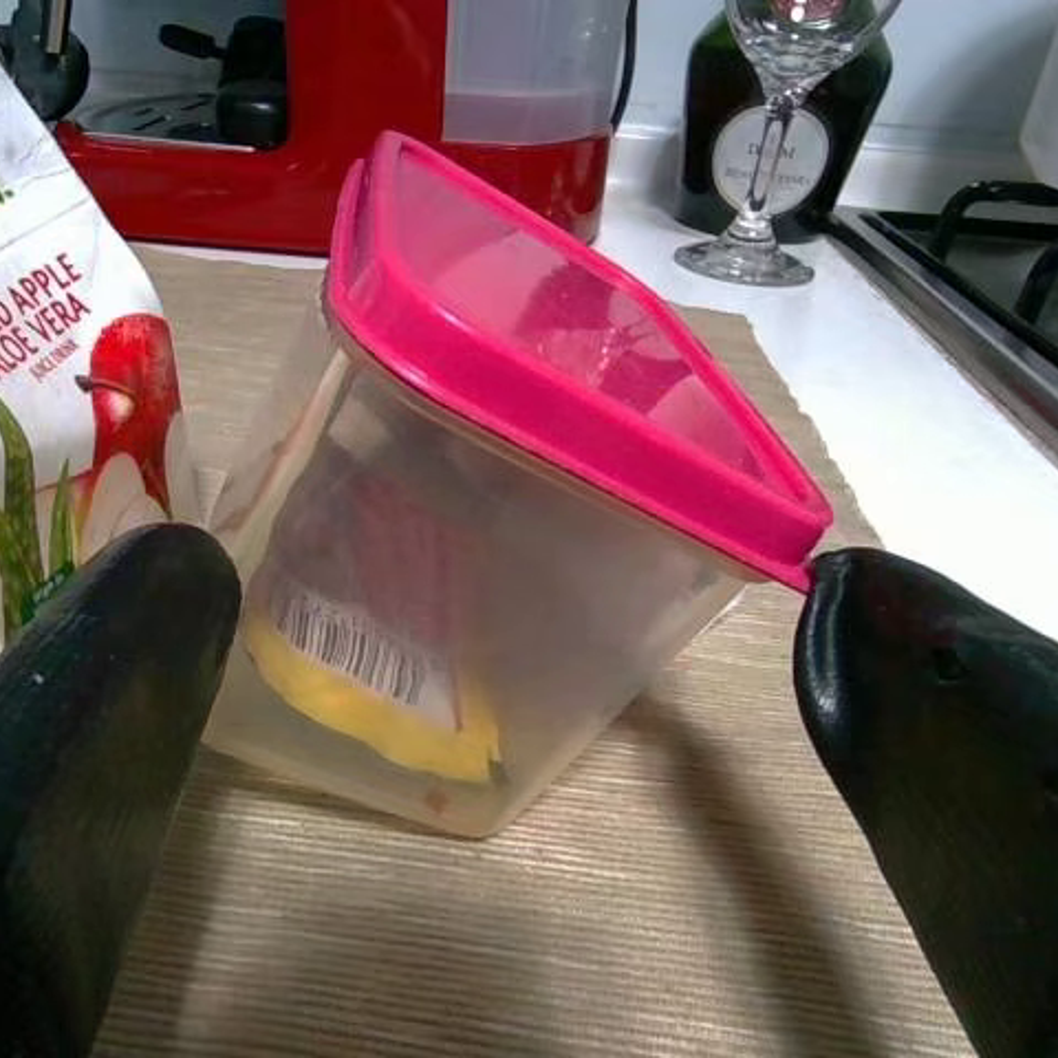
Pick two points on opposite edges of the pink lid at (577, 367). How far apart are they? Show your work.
True size ~ 6.4 cm
Edge pixels: (337, 214), (825, 526)
Apparent size = sqrt((825 - 337)**2 + (526 - 214)**2) = 579 px
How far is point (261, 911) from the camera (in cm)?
11.1
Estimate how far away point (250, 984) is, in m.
0.10
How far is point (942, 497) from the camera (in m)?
0.23
